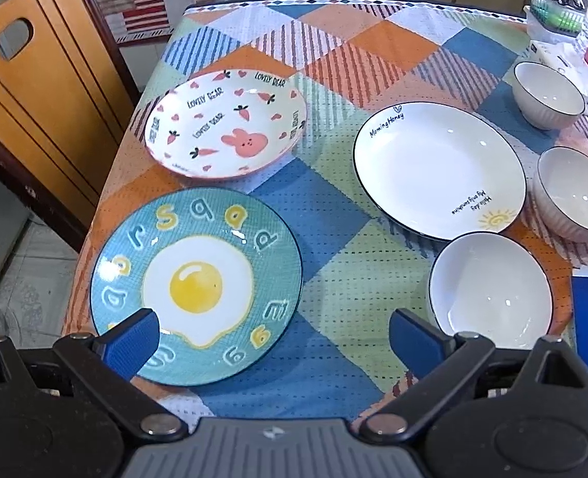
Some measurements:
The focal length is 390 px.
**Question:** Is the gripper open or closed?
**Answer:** The gripper is open.

**Question:** Find the distance between the point at (x=221, y=132) and the camera. (Unit: centimetres)
**Answer:** roughly 46 cm

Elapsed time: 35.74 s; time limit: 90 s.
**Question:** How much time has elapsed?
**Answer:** 35.74 s

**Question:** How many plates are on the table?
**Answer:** Three plates

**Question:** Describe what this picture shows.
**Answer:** Decorated plates and white bowls sit on a colorful patchwork-patterned tablecloth, with a black gripper with blue pads in the foreground.

**Question:** Distance from camera: which is greater, the pink-rimmed rabbit-and-carrot plate at (x=225, y=124) or the point at (x=429, y=305)?
**Answer:** the pink-rimmed rabbit-and-carrot plate at (x=225, y=124)

**Question:** Distance from camera to the point at (x=346, y=197): does it exceed 72 cm? Return a boolean.
**Answer:** false

